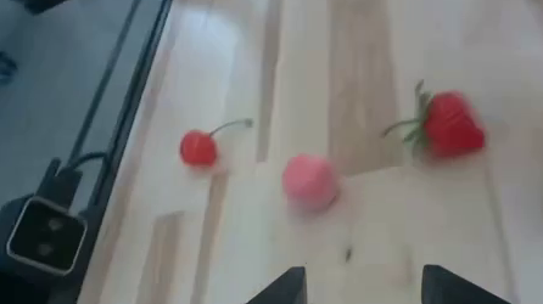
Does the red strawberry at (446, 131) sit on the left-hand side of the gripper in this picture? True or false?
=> false
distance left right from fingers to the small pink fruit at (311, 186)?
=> left 1.9 cm
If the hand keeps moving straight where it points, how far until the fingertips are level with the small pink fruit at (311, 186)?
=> 10.8 cm
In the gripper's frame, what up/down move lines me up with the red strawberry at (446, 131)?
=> up 2.4 cm
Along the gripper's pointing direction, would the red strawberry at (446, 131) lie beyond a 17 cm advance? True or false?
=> false
